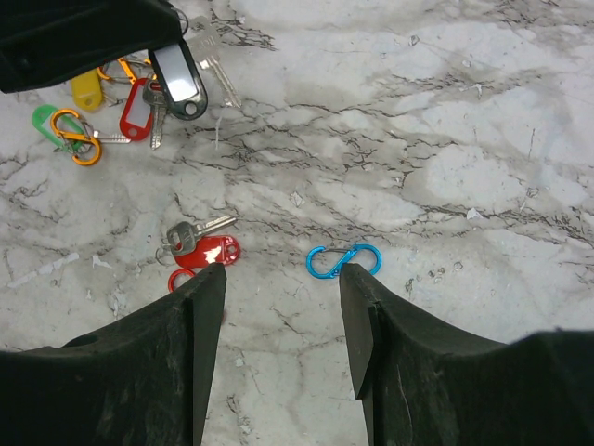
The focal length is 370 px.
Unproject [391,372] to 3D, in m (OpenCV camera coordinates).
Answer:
(0.019, 0.030, 0.074)

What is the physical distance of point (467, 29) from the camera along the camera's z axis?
26.3 centimetres

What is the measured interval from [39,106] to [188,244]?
0.565 feet

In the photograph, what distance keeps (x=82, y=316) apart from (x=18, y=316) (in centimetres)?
5.3

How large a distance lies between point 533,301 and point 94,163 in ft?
1.09

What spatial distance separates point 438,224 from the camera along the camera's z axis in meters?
0.25

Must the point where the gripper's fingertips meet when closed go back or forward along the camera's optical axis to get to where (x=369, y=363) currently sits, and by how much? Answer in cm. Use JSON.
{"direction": "back", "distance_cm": 5.6}

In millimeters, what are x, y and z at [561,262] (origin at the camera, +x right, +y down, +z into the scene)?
(177, 25, 244)

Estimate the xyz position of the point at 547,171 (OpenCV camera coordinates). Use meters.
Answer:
(0.171, -0.037, 0.249)

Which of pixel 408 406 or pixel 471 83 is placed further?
pixel 471 83

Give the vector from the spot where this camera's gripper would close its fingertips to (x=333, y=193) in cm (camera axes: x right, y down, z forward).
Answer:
(3.2, -4.0, 11.3)

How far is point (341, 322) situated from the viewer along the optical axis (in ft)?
0.83

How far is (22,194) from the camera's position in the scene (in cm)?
28.7

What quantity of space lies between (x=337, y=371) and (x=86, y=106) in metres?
0.28

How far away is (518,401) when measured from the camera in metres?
0.04

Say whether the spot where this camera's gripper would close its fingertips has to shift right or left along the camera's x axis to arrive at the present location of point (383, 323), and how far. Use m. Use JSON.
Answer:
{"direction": "right", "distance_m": 0.027}

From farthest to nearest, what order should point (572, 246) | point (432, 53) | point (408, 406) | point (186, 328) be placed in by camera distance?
point (432, 53)
point (572, 246)
point (186, 328)
point (408, 406)

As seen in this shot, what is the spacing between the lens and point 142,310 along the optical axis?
9.4 cm

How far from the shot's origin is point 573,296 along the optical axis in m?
0.24

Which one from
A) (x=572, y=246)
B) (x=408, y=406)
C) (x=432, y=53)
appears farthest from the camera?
(x=432, y=53)

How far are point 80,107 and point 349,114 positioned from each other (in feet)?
0.69

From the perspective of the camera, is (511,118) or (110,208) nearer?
(511,118)

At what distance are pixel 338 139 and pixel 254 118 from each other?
65mm

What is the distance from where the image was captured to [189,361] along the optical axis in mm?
97

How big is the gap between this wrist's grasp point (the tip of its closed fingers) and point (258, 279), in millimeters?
118

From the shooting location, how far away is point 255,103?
10.79 inches

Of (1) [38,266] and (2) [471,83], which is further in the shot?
(1) [38,266]
